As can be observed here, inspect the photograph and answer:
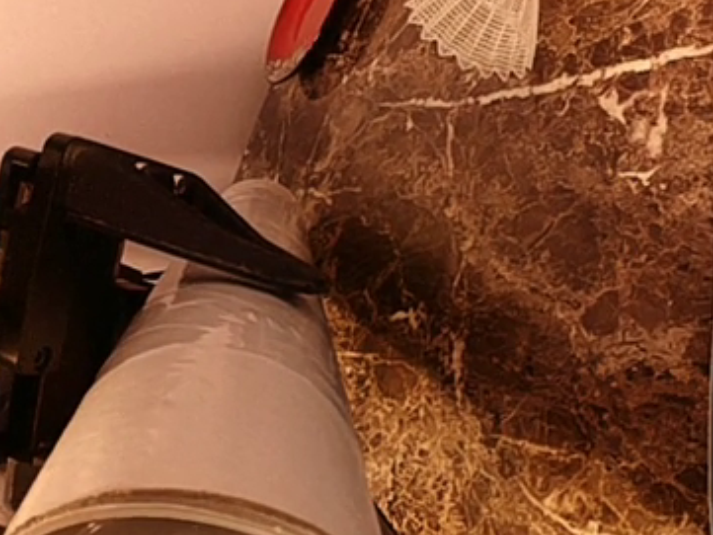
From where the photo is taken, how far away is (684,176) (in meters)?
0.20

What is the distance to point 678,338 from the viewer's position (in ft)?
0.62

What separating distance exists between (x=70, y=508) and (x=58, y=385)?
0.454 feet

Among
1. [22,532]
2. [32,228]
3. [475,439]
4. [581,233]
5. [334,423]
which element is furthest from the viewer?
[475,439]

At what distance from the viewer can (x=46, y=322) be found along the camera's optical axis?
19.0 cm

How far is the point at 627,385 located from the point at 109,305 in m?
0.17

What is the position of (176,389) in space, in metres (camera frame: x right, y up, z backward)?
(-0.030, -0.020, -0.110)

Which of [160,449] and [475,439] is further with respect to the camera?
[475,439]

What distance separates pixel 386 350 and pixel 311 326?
167 millimetres

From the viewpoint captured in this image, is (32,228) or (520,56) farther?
(520,56)

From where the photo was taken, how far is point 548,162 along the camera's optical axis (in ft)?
0.87

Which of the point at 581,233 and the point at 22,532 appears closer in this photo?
the point at 22,532

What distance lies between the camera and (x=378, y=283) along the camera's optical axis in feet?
1.18

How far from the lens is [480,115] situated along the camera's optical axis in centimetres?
31.7

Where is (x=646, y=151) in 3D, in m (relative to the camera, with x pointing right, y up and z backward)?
(0.102, 0.041, -0.221)

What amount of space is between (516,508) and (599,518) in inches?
1.54

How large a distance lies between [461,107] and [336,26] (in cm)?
23.8

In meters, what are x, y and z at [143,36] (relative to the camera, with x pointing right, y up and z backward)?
(-0.214, 0.229, -0.627)

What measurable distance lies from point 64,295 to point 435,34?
20.7 centimetres

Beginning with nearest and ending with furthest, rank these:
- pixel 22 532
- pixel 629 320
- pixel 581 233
pixel 22 532
pixel 629 320
pixel 581 233

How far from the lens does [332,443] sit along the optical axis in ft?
0.36

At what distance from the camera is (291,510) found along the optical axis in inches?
3.29

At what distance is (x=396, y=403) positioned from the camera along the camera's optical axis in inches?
12.35
